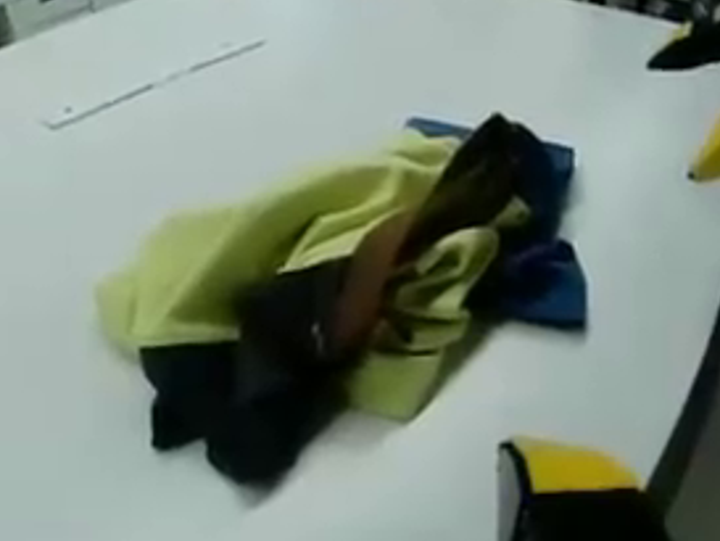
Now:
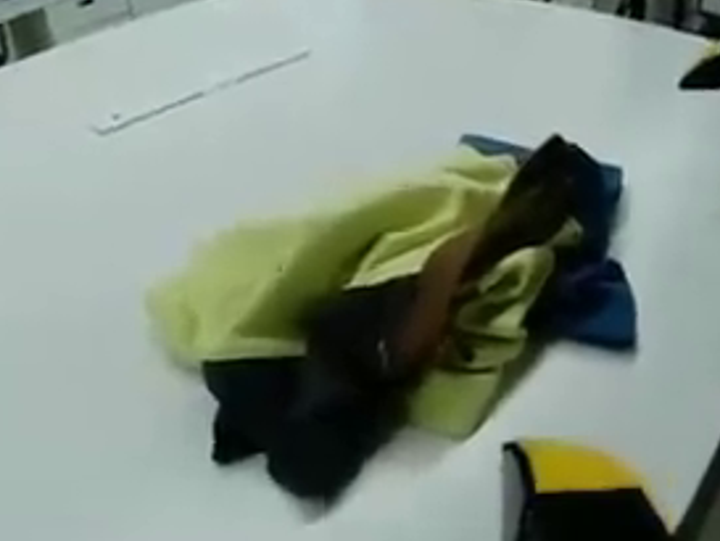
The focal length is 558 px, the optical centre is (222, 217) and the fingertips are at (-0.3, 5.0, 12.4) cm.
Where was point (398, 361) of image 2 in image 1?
[334, 345]
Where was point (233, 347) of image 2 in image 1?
[169, 332]
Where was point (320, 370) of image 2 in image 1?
[254, 355]
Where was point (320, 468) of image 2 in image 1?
[259, 453]
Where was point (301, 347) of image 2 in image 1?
[236, 331]
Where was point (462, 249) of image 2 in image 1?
[398, 230]
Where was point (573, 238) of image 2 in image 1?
[519, 218]
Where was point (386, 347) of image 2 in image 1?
[321, 330]
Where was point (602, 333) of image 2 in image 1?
[551, 314]
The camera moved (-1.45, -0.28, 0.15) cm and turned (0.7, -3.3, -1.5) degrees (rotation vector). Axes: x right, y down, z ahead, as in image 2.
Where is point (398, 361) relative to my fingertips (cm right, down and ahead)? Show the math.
Match in image 1: (334, 345)
Lens distortion: too large to triangulate
Depth by eye ≈ 20.2 cm
Right of the camera ≈ 6.8 cm
Down from the camera ≈ 5.6 cm
Offset = (right, down, depth) − fingertips = (6.8, 5.6, 20.2) − (-0.3, 5.0, 12.4) = (7.1, 0.6, 7.8) cm
Between the fingers? no
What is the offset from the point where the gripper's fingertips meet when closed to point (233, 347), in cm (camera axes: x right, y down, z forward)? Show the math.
Match in image 1: (169, 332)
Lens distortion: small
Corrected for the turn = (169, 332) rotated by (-0.7, 3.3, 1.5) degrees = (198, 338)
Disparity in x = 198 − 233 = -35 px
Pixels from centre = 198 − 222 = -24 px
Depth = (focal length × move right − pixels from centre × move ahead) ÷ disparity = (558 × (-1.45) − (-24) × 0.15) ÷ (-35) = (-809.1 − (-3.6)) ÷ (-35) = -805.5 ÷ (-35) = 23.0 cm
Right of the camera = (x − centre x) × depth ÷ focal length = (233 − 222) × 23.0 ÷ 558 = 0.5 cm
Down from the camera = (y − centre y) × depth ÷ focal length = (347 − 217) × 23.0 ÷ 558 = 5.4 cm
Offset = (right, down, depth) − fingertips = (0.5, 5.4, 23.0) − (-0.3, 5.0, 12.4) = (0.8, 0.4, 10.6) cm
Between the fingers? no
